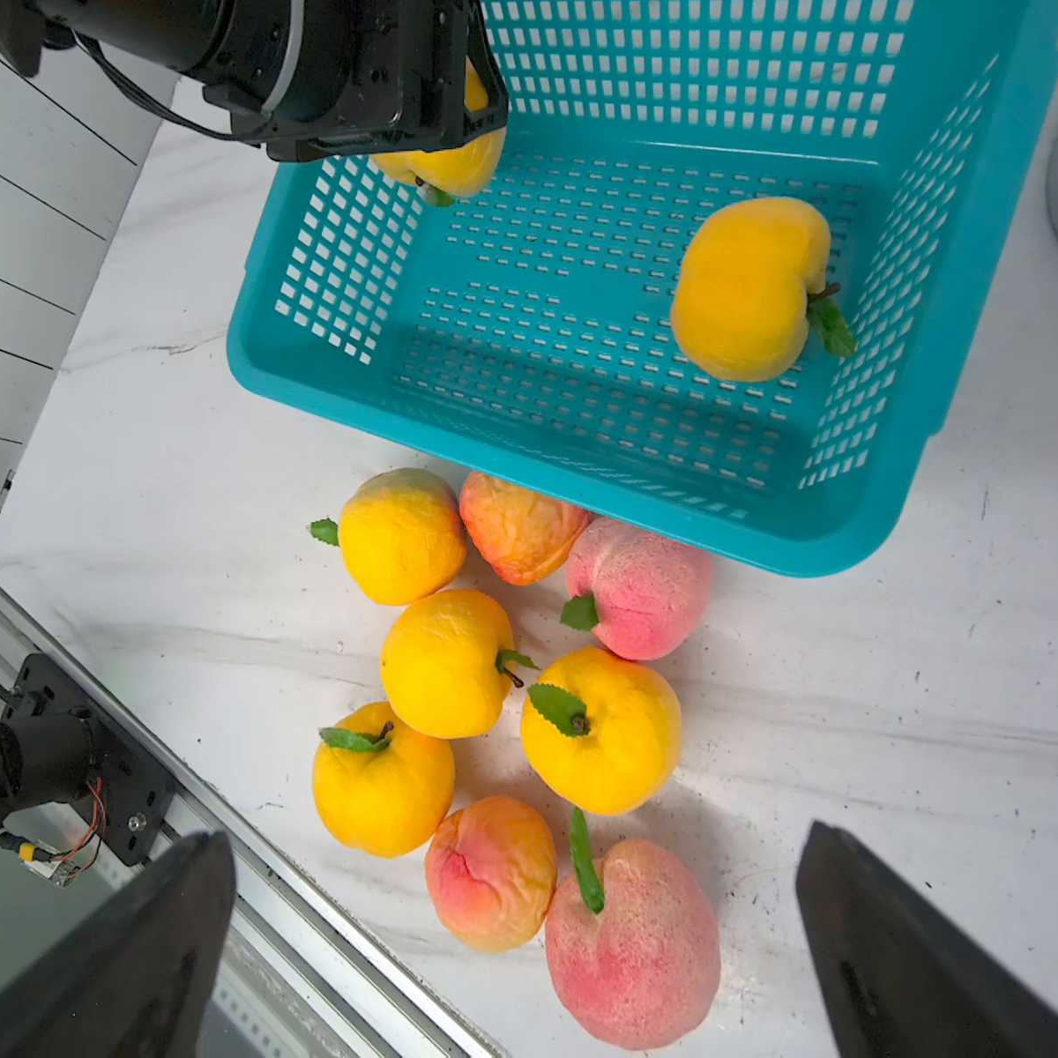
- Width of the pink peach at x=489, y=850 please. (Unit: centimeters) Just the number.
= 6.5
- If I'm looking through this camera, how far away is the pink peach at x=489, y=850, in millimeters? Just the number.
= 297
